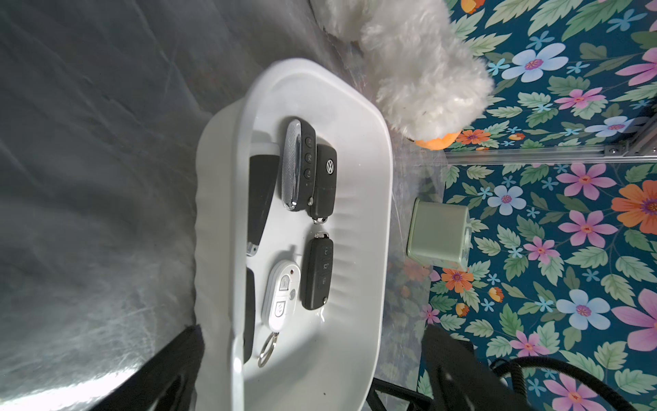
* **left or right from the jaws to the white remote:** left
* **distance, fingertips to the car key at 320,254:** 12 cm
* **the white remote ahead of fingertips along the gripper's axis:** 8 cm
